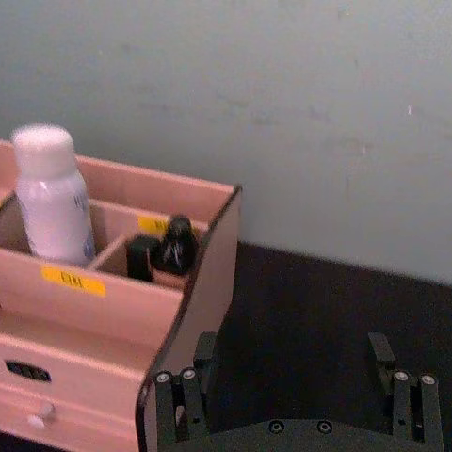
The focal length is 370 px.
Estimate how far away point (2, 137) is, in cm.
50.3
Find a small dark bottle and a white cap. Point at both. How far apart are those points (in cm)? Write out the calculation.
Small dark bottle: pixel (175, 247), depth ≈ 26.5 cm
White cap: pixel (43, 153), depth ≈ 23.8 cm
Gap across the image ≈ 10.0 cm
Depth gap = 26.5 - 23.8 = 2.7 cm
Straight-line distance = sqrt(gap across the image^2 + depth gap^2) = sqrt(10.0^2 + 2.7^2) = 10.4 cm
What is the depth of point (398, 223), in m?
0.463
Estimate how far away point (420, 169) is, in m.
0.425
